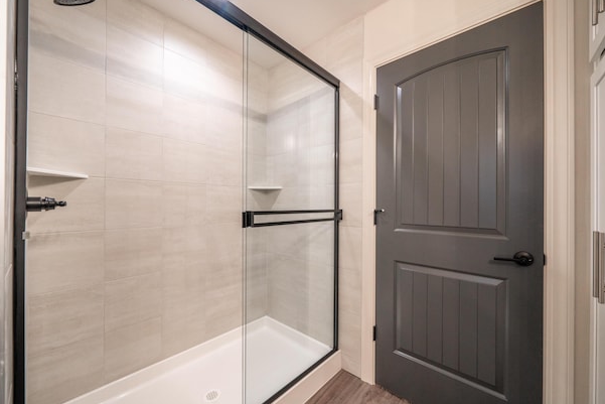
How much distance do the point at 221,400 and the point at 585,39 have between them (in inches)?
99.3

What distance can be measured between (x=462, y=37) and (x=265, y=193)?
1.34m

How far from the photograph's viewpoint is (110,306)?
1450 millimetres

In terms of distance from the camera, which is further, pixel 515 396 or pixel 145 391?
pixel 145 391

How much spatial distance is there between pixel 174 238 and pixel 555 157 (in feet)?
7.00

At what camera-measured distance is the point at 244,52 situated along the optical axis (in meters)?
1.26

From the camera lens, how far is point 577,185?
3.43 ft

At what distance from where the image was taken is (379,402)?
1.48 metres

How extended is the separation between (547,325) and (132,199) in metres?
2.25

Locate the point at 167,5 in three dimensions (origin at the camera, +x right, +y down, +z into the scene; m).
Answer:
(-0.87, -1.27, 1.60)

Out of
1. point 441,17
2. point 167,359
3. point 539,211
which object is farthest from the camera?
point 167,359

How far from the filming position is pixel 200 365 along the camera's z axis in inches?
69.8

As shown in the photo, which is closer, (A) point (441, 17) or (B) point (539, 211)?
(B) point (539, 211)

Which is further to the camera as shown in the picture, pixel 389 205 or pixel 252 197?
pixel 389 205

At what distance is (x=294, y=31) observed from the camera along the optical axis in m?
1.87

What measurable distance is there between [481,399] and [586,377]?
44cm

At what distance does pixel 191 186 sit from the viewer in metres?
1.80

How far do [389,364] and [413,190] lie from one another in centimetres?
110

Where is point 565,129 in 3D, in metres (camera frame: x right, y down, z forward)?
(1.12, -0.31, 1.05)

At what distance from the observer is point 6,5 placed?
50 centimetres

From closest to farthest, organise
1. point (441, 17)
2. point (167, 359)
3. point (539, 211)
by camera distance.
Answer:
1. point (539, 211)
2. point (441, 17)
3. point (167, 359)

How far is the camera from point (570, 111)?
1.05m

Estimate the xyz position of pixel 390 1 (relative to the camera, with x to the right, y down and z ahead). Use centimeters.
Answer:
(56, -127, 157)
